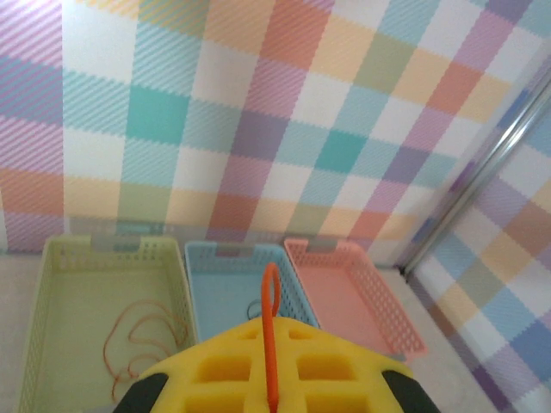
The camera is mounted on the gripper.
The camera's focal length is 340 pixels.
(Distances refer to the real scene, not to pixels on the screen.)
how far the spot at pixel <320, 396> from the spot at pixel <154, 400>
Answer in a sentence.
The distance separating the spot at pixel <320, 396> and the spot at pixel <154, 400> is roughly 1.1 inches.
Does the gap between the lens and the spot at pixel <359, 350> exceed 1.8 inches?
yes
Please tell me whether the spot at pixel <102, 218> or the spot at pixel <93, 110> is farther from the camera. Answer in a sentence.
Out of the spot at pixel <102, 218> and the spot at pixel <93, 110>, the one further from the camera is the spot at pixel <102, 218>.
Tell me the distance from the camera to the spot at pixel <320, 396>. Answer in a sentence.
The photo places the spot at pixel <320, 396> at a depth of 2.3 inches.
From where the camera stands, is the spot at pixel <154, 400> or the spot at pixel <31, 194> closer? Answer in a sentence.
Of the spot at pixel <154, 400> and the spot at pixel <31, 194>, the shallower in depth is the spot at pixel <154, 400>.
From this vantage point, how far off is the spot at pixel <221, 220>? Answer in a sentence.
The range from the camera to the spot at pixel <221, 220> is 27.5 inches.
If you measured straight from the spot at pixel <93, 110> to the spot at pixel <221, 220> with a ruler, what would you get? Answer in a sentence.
Measured in 3D, the distance from the spot at pixel <93, 110> to the spot at pixel <221, 220> is 12.2 inches.
